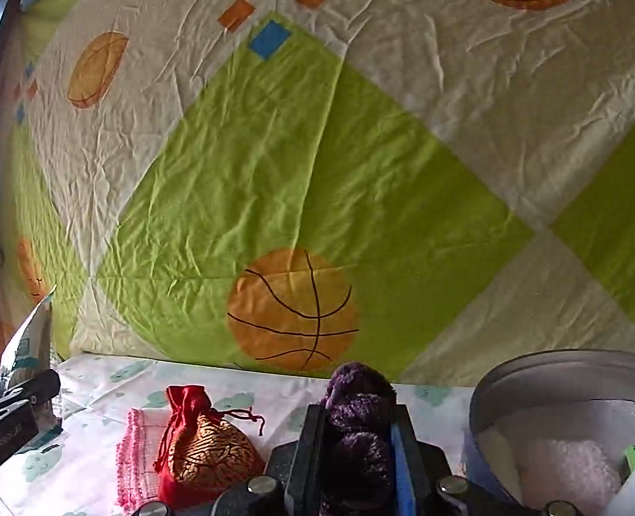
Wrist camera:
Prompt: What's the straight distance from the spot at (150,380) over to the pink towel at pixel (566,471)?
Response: approx 18.6 in

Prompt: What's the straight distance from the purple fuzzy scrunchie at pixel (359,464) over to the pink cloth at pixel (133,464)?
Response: approx 8.5 in

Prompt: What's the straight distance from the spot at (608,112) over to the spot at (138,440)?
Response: approx 20.0 in

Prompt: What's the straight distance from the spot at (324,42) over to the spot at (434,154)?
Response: approx 6.3 in

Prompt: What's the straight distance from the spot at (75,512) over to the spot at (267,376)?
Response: approx 10.8 in

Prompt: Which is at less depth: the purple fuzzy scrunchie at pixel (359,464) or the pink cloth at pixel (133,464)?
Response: Pretty sure it's the purple fuzzy scrunchie.

